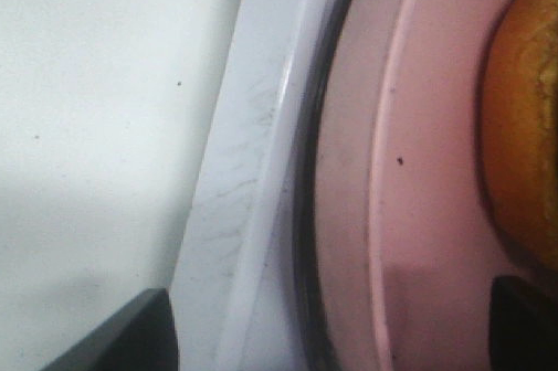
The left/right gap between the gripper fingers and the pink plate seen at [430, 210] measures 1.3 inches to the right.
